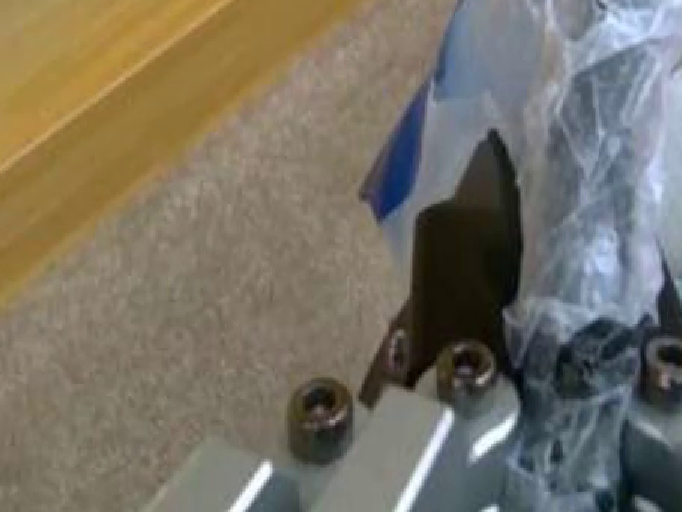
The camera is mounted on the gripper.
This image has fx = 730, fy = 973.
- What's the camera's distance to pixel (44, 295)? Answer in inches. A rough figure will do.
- Roughly 20 inches from the viewpoint.
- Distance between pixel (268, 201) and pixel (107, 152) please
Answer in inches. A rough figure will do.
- Around 5 inches, point to point.
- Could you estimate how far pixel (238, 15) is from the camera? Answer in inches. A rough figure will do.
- 21 inches or so.
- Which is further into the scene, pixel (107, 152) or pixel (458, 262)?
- That would be pixel (107, 152).
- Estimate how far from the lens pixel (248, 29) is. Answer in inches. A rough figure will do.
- About 22 inches.
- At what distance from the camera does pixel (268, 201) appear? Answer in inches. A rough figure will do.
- Somewhere near 22 inches.
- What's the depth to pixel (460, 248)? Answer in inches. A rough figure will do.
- Close to 5 inches.
